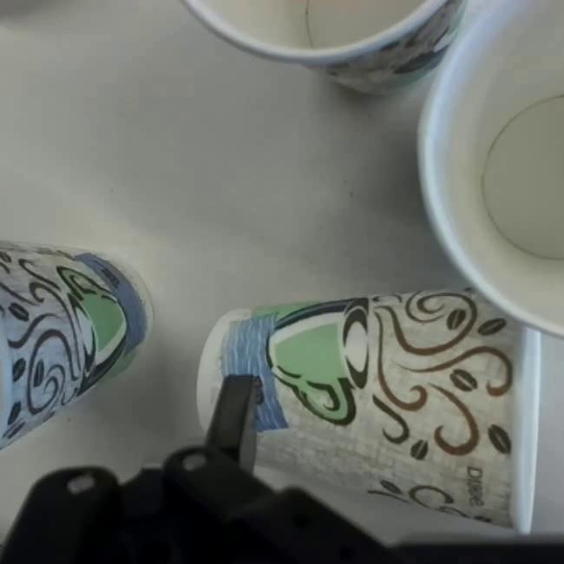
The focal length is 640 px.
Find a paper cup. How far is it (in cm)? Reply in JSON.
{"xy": [396, 413], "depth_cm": 20.3}
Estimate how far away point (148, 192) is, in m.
0.291
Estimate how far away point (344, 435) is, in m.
0.214
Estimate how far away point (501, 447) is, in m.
0.188
